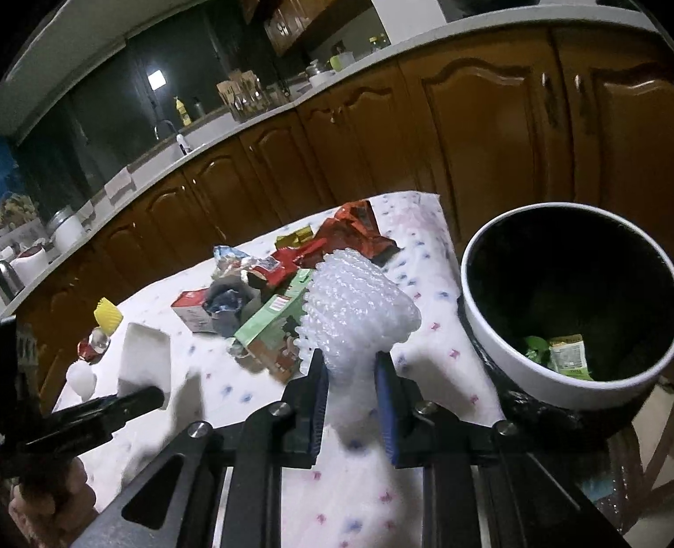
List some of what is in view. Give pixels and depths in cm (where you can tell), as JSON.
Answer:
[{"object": "yellow cupcake liner", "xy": [107, 317]}, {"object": "small red wrapper", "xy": [89, 350]}, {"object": "white-rimmed black bin", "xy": [573, 301], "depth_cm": 22.6}, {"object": "white ball", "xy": [80, 379]}, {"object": "white foam fruit net", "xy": [356, 310]}]

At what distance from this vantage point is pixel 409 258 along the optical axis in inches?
10.13

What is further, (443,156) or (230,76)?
(230,76)

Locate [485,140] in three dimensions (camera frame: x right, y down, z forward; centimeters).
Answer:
(34.1, -31.8, 51.5)

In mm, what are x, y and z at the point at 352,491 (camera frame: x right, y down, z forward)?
(7, 118, 113)

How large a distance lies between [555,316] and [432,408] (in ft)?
0.949

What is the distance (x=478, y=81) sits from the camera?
418 mm

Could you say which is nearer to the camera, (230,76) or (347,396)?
(347,396)

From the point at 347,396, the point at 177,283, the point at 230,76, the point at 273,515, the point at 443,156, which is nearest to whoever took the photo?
the point at 273,515

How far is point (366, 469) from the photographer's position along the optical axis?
0.397 feet

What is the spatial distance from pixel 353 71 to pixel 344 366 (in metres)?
0.943

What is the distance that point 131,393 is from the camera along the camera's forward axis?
150 mm

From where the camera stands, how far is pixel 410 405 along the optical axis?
78 mm

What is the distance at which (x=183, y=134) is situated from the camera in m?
1.462

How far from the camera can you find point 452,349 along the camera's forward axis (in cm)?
16.1

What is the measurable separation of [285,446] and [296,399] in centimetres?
1.9

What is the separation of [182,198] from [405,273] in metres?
1.381

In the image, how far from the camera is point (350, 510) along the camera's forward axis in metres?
0.105
